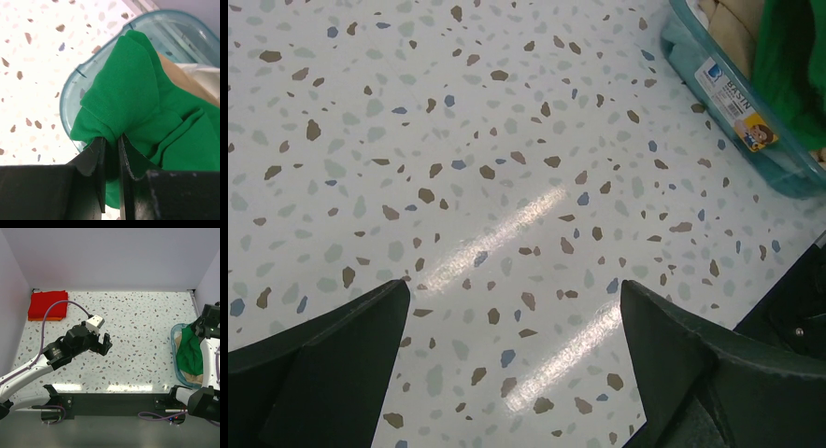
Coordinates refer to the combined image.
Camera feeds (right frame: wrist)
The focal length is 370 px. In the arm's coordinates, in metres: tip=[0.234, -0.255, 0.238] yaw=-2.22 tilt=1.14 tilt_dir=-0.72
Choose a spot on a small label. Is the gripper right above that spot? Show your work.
Small label: at (742, 107)
Where the gripper would land: (487, 317)
Offset right in the picture: about 0.281 m
Offset up in the picture: about 0.232 m
Picture right, in the arm's axes = (cos(yaw), sin(yaw)) = (cos(-2.22), sin(-2.22)) = (-0.605, -0.797)
Picture up, in the arm's axes = (-sin(yaw), cos(yaw)) = (0.797, -0.605)
Move = offset right * picture right + offset up * picture up = 0.281 * (-0.605, -0.797) + 0.232 * (0.797, -0.605) = (0.015, -0.364) m
Target = tip + move = (0.234, -0.255) + (0.015, -0.364) = (0.249, -0.619) m
Distance to move = sqrt(0.015^2 + (-0.364)^2) = 0.364 m
Lined up (within 0.02 m)? 0.364 >= 0.02, so no
